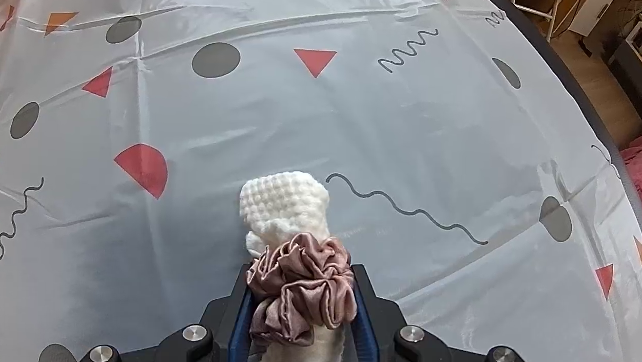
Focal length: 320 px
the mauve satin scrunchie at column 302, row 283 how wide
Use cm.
Approximately 3.4 centimeters.
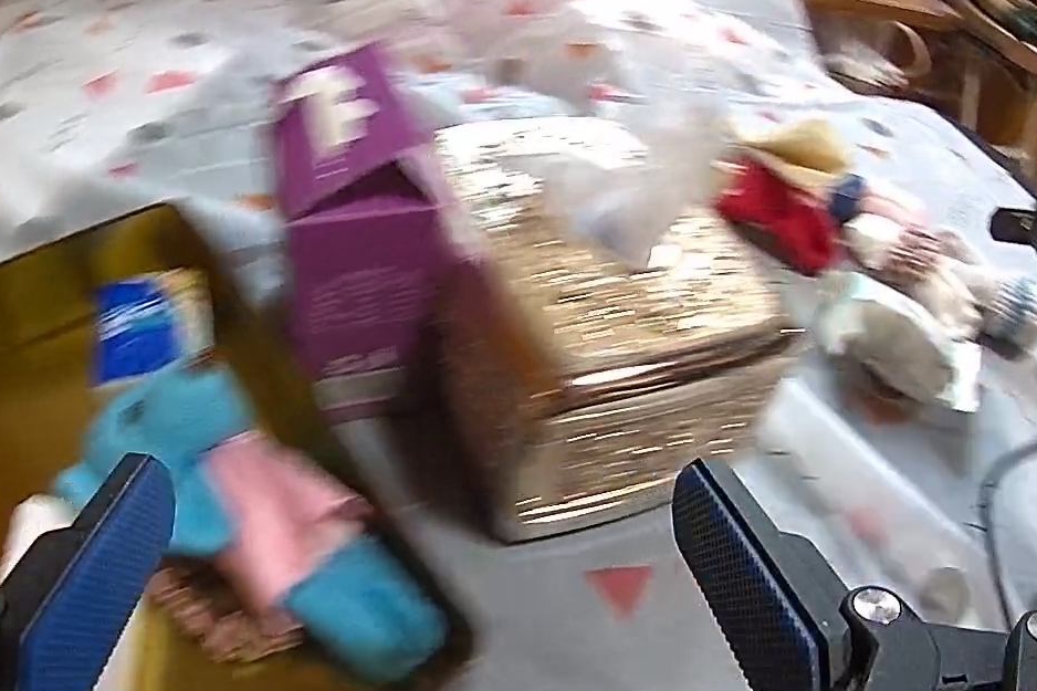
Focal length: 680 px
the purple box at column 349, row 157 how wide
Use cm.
Approximately 5.4 centimeters.
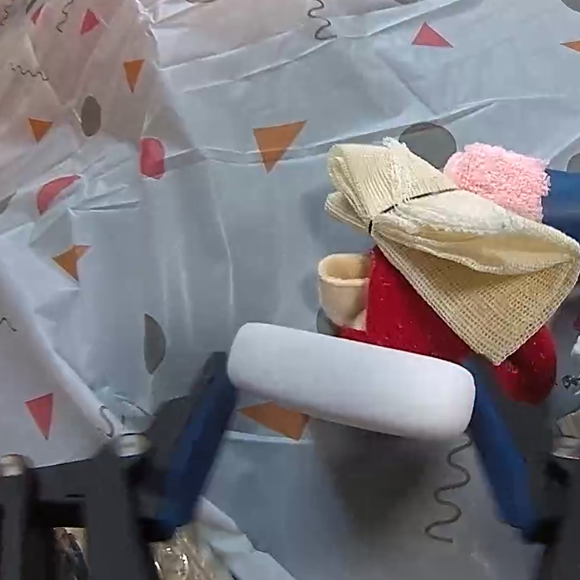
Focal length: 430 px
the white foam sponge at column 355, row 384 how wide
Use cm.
Approximately 1.9 centimeters.
